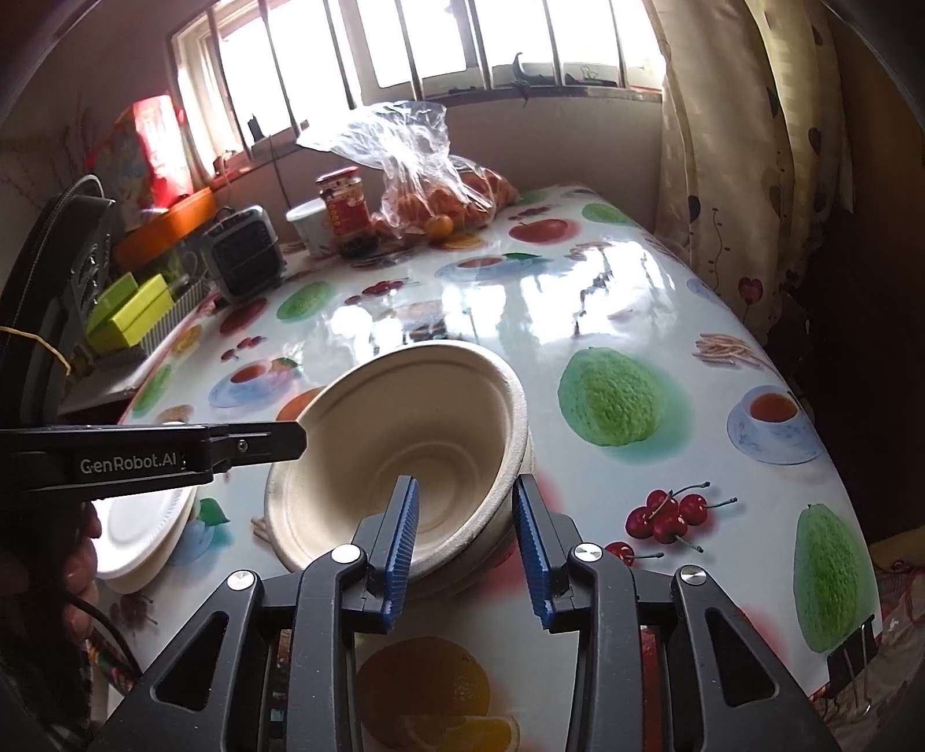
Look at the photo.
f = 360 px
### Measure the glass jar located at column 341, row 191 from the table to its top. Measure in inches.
5.1 in.

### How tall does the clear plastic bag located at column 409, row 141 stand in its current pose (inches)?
8.0 in.

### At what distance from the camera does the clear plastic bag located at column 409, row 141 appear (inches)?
18.0 in.

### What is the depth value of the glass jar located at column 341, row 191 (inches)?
16.6 in.

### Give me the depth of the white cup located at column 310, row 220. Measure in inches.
18.8 in.

